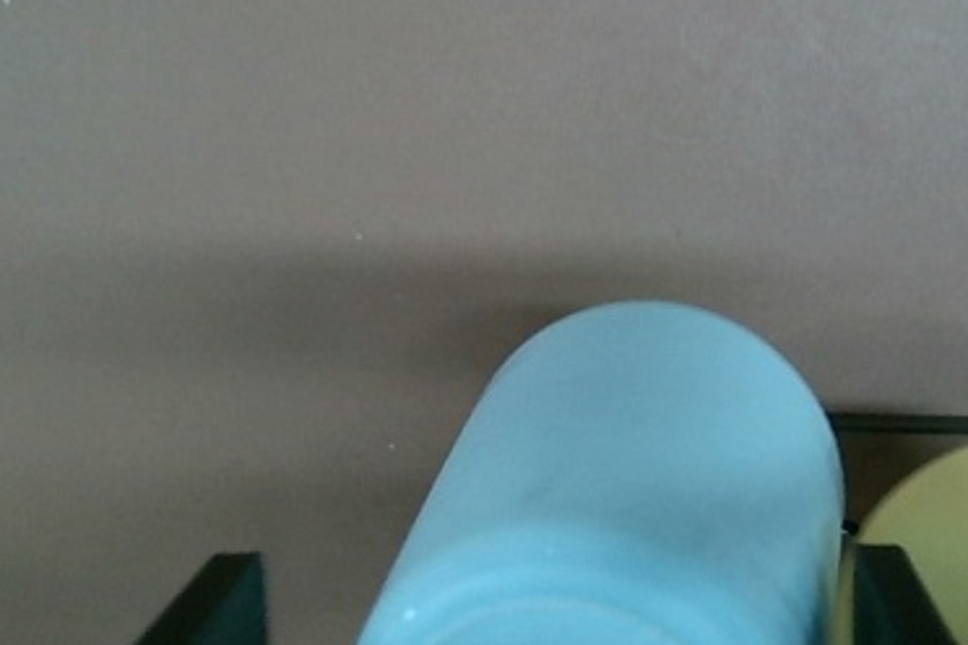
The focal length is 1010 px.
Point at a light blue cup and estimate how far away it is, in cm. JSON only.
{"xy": [599, 625], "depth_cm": 12.9}
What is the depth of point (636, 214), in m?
0.28
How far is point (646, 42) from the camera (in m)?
0.27
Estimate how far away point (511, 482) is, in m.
0.15
